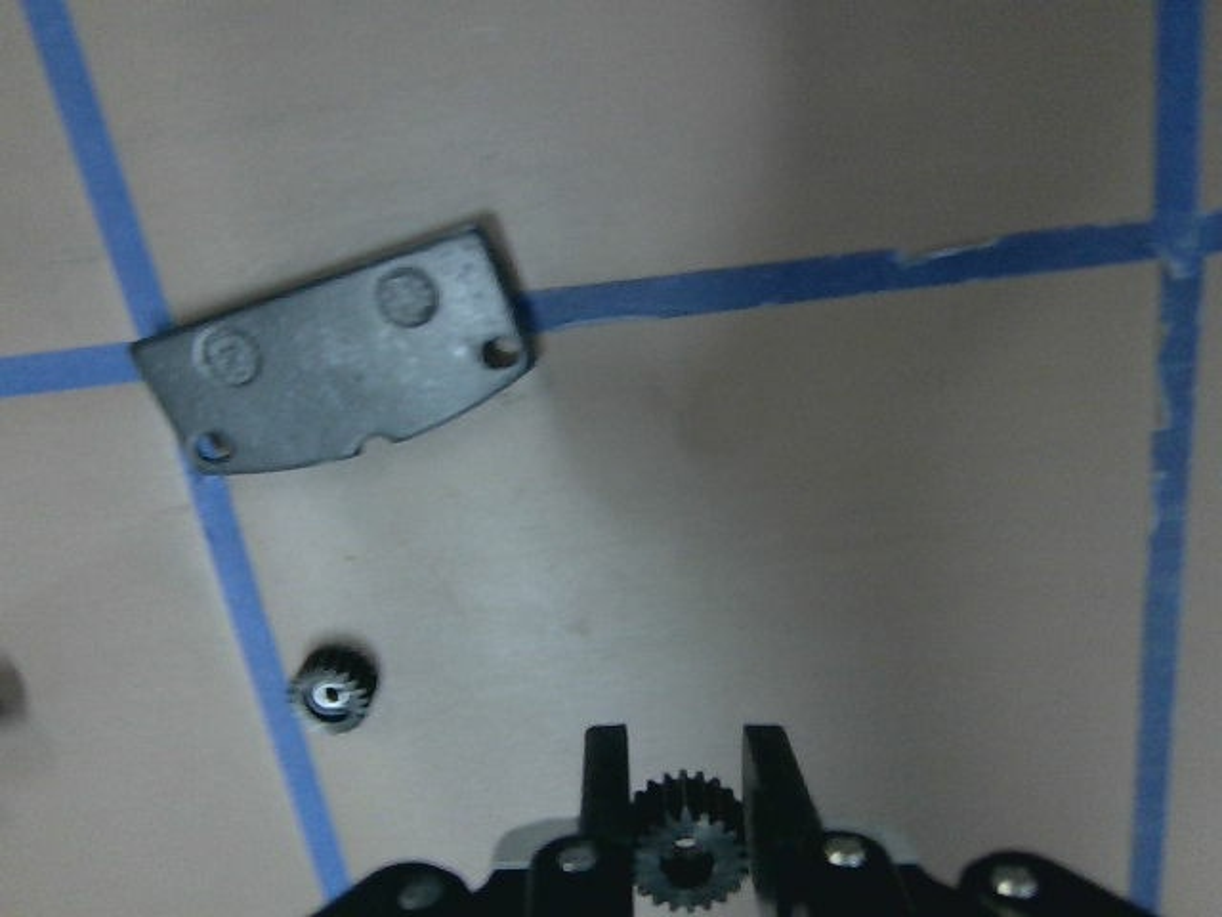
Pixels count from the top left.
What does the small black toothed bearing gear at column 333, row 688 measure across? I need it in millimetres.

20 mm

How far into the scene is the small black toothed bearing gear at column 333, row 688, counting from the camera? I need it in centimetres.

23.9 cm

